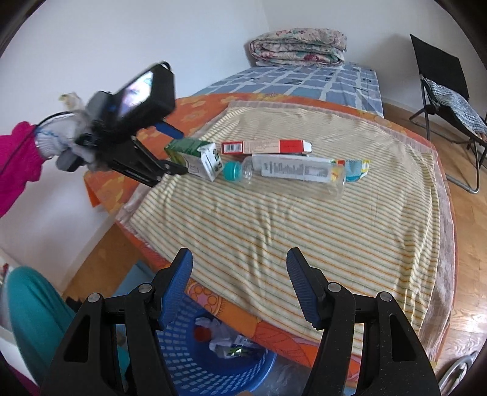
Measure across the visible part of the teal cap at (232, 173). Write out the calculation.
Actual size ≈ 3.1 cm
Edge pixels: (232, 161), (232, 181)
Apparent size = 181 − 161 = 20 px
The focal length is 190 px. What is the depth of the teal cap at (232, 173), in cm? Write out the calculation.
Distance = focal length × actual size / apparent size = 190 × 3.1 / 20 = 29.4 cm
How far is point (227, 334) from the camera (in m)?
0.372
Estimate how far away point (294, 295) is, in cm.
19.5
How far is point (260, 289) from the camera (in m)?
0.208
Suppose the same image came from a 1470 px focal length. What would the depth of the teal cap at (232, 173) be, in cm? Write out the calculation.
Distance = focal length × actual size / apparent size = 1470 × 3.1 / 20 = 227.8 cm
